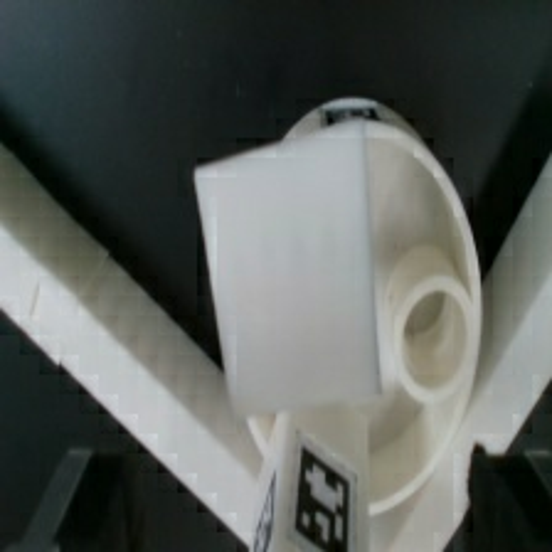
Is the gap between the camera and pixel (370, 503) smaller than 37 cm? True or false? true
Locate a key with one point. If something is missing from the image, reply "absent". absent
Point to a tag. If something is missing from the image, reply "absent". (321, 494)
